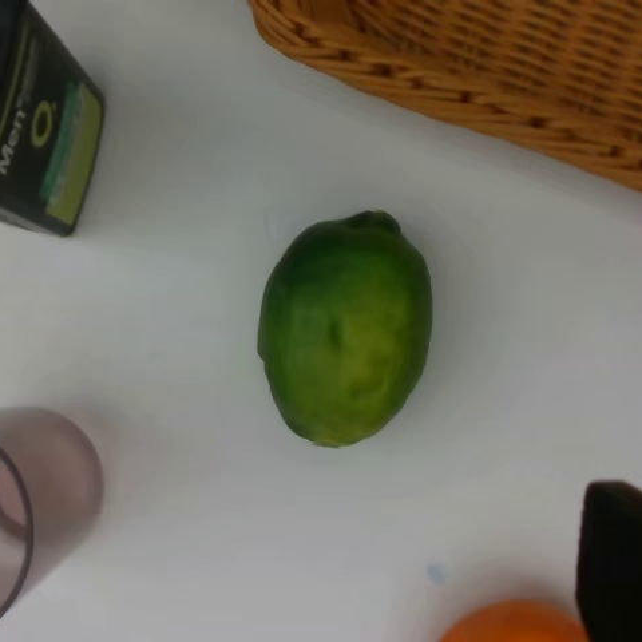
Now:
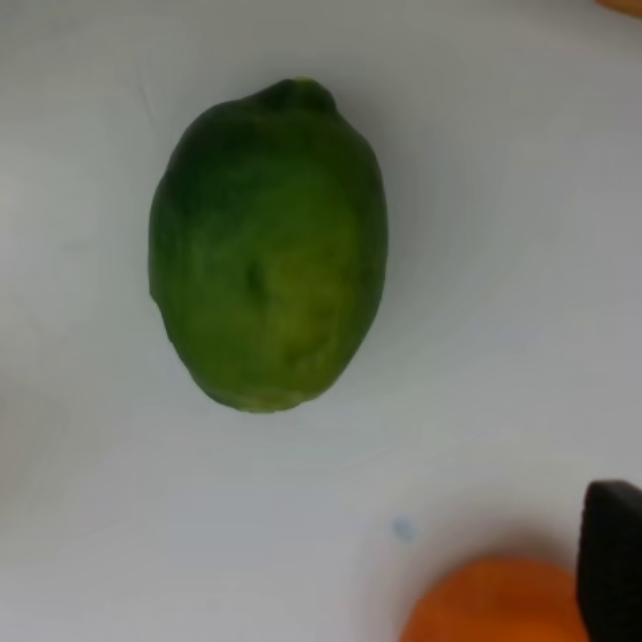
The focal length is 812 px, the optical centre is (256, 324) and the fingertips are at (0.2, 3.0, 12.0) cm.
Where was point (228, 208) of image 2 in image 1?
[320, 282]
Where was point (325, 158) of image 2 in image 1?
[389, 255]
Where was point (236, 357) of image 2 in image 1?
[315, 388]
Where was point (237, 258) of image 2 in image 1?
[324, 316]
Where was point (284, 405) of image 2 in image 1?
[347, 440]
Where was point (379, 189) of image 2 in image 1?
[427, 286]
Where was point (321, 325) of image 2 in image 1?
[378, 370]
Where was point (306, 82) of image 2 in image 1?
[381, 213]
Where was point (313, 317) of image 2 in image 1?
[373, 363]
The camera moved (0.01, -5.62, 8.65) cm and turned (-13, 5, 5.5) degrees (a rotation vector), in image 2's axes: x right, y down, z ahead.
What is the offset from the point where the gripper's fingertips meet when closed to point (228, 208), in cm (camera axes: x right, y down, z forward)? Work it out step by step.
In image 1: (320, 282)
Lens distortion: small
Corrected for the turn = (320, 282) rotated by (13, -5, -5.5) degrees = (236, 90)
Shift in y = 90 − 208 = -118 px
Pixels from centre = 90 − 324 = -234 px
Depth = (focal length × move down − pixels from centre × move ahead) / shift = (812 × (-5.62) − (-234) × 8.65) / (-118) = (-4563.44 − (-2024.1)) / (-118) = -2539.34 / (-118) = 21.5 cm
Right of the camera = (x − centre x) × depth / focal length = (228 − 256) × 21.5 / 812 = -0.7 cm
Down from the camera = (y − centre y) × depth / focal length = (208 − 324) × 21.5 / 812 = -3.1 cm
From the fingertips = (right, down, depth) − fingertips = (-0.7, -3.1, 21.5) − (0.2, 3.0, 12.0) = (-0.9, -6.1, 9.5) cm
Would closing now pinch that exact spot? no
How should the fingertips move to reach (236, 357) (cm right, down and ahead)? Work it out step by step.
In image 1: (315, 388)
Lens distortion: small
Corrected for the turn = (315, 388) rotated by (13, -5, -5.5) degrees = (241, 200)
Shift in y = 200 − 357 = -157 px
Pixels from centre = 200 − 324 = -124 px
Depth = (focal length × move down − pixels from centre × move ahead) / shift = (812 × (-5.62) − (-124) × 8.65) / (-157) = (-4563.44 − (-1072.6)) / (-157) = -3490.84 / (-157) = 22.2 cm
Right of the camera = (x − centre x) × depth / focal length = (236 − 256) × 22.2 / 812 = -0.5 cm
Down from the camera = (y − centre y) × depth / focal length = (357 − 324) × 22.2 / 812 = 0.9 cm
From the fingertips = (right, down, depth) − fingertips = (-0.5, 0.9, 22.2) − (0.2, 3.0, 12.0) = (-0.7, -2.1, 10.2) cm
Would closing now pinch that exact spot? no
